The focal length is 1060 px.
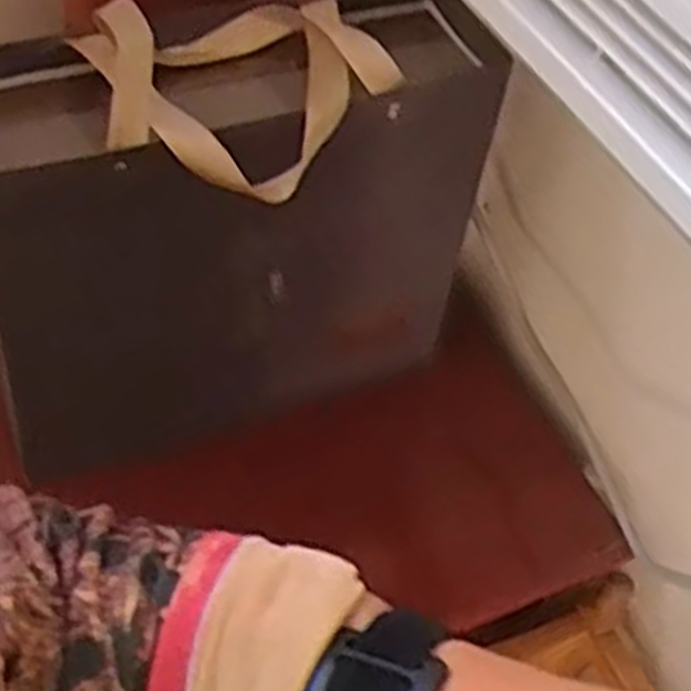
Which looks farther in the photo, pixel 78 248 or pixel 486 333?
pixel 486 333

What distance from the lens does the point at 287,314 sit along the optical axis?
0.810m

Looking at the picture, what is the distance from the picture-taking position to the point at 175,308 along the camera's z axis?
77.4cm

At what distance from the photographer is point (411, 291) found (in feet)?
2.742

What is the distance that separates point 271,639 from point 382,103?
0.423 meters

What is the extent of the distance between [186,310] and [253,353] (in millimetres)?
87

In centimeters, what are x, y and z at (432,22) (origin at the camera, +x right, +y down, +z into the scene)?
(6.2, -22.8, 74.5)

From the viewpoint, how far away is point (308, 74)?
67.0 centimetres

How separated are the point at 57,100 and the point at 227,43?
0.117 metres

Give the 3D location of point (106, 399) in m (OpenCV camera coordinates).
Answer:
(-0.193, 0.043, 0.853)

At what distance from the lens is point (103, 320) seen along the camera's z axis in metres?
0.772

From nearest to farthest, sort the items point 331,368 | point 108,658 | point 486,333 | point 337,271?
point 108,658, point 337,271, point 331,368, point 486,333

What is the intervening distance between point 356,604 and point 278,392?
58.2 centimetres

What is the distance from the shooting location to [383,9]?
740 mm

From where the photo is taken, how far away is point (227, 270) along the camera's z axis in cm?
74.4

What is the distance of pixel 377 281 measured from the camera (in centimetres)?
80.8

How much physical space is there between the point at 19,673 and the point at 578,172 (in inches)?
27.87

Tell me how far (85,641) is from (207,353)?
1.754 ft

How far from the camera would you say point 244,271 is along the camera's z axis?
751 millimetres

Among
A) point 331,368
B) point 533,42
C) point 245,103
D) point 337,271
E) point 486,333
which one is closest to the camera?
point 533,42

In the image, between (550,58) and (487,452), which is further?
(487,452)

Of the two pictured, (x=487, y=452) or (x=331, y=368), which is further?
(x=487, y=452)

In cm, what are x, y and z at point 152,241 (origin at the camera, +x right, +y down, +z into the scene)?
(-12.6, -6.8, 69.0)
